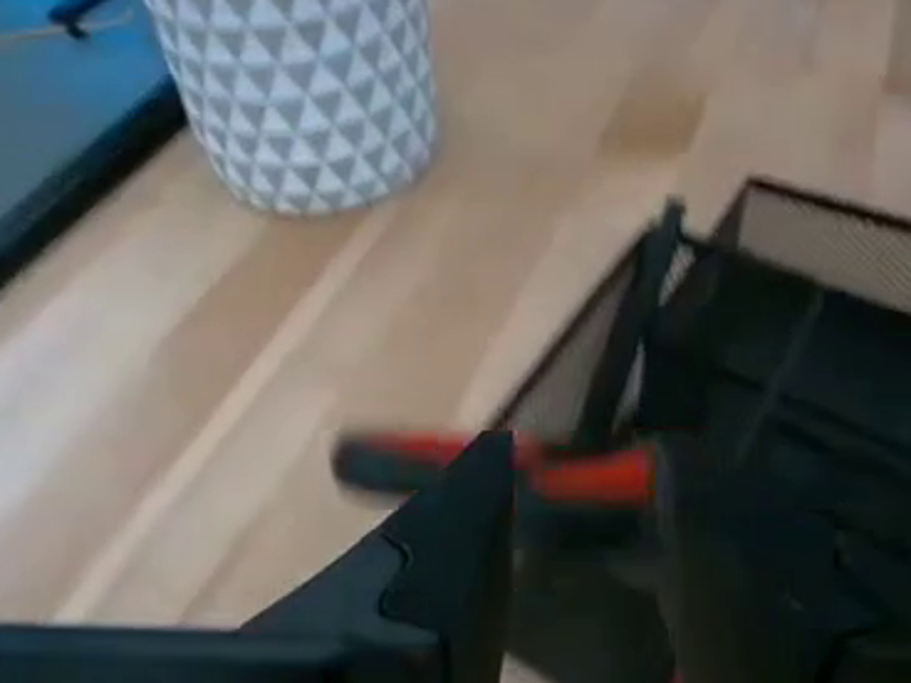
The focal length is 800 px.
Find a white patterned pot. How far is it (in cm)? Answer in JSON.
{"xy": [293, 38], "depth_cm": 33.9}
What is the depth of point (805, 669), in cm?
6.1
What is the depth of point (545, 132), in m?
0.45
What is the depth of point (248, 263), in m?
0.39
